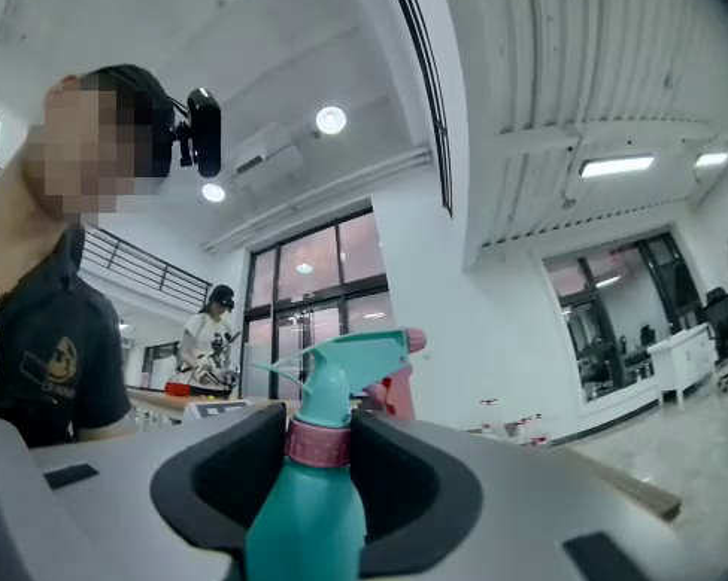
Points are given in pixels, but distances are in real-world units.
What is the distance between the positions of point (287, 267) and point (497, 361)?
4041 mm

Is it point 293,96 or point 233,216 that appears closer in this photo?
point 293,96

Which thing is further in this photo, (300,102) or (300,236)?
(300,236)

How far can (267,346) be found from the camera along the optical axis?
4.047 meters

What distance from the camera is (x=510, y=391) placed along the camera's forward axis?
7.926 ft

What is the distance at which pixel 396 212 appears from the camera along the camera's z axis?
362.5 centimetres

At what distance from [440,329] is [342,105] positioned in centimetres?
417.2

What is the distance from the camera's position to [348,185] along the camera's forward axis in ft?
12.985

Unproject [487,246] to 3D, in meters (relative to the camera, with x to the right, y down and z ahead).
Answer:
(1.675, -0.591, 2.938)

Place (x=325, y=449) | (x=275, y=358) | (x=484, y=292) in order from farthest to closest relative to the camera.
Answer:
(x=275, y=358)
(x=484, y=292)
(x=325, y=449)

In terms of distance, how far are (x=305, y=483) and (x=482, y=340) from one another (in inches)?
120.78

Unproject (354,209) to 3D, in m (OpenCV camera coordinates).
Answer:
(-0.157, -1.547, 4.175)

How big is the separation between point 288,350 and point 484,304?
10.655 ft

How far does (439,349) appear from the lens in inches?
109.87

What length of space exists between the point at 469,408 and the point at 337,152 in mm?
4890

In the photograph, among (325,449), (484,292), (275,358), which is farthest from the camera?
(275,358)

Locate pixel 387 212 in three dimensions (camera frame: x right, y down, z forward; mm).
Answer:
(405, -1299, 3692)

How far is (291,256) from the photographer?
459.2cm

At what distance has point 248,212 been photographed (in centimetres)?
471.7

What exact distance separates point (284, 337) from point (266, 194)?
324.2cm

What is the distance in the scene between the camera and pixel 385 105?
360.3 centimetres

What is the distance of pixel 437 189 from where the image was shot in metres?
3.438

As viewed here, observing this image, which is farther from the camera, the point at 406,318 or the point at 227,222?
the point at 227,222
